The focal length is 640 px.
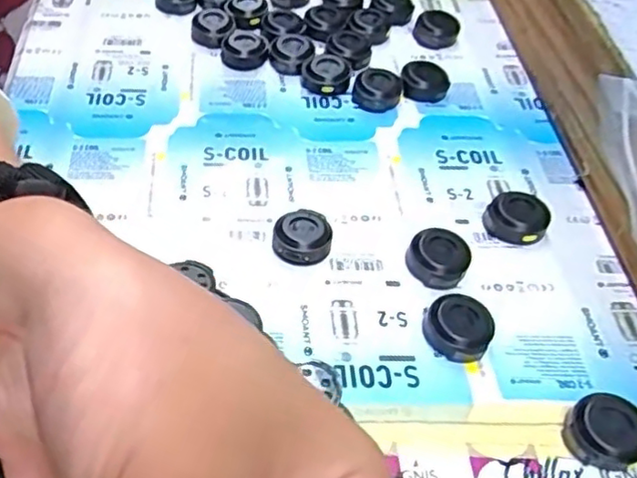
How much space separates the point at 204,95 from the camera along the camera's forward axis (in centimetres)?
40.6

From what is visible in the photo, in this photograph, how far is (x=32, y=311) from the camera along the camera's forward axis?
117mm

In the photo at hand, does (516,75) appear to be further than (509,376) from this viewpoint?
Yes

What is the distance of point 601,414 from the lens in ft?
0.92

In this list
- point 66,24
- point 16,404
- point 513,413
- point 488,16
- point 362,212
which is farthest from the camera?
point 488,16

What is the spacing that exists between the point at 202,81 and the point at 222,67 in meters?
0.02

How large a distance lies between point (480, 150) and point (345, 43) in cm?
11.8

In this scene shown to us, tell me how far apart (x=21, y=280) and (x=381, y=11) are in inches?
15.83

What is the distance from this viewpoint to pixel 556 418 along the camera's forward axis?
0.29 meters

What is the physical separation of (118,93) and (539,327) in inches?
10.93

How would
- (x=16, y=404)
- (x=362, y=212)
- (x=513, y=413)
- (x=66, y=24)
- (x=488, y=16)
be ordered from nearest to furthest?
(x=16, y=404) → (x=513, y=413) → (x=362, y=212) → (x=66, y=24) → (x=488, y=16)

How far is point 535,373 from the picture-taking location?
11.94 inches

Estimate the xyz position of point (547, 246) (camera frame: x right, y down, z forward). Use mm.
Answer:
(117, 4, 354)

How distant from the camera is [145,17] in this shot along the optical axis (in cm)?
45.4

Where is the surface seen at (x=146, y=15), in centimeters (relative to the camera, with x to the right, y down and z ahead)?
(-12.4, -16.1, 45.5)

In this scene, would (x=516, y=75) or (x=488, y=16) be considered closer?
(x=516, y=75)

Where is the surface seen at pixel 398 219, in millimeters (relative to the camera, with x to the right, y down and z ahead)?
(42, -10, 355)

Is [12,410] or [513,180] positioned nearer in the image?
[12,410]

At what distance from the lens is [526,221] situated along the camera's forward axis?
34.8 centimetres

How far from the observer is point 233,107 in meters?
0.40

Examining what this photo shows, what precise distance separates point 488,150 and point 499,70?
0.271ft

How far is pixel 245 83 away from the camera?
0.42m

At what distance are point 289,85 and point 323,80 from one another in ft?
0.07
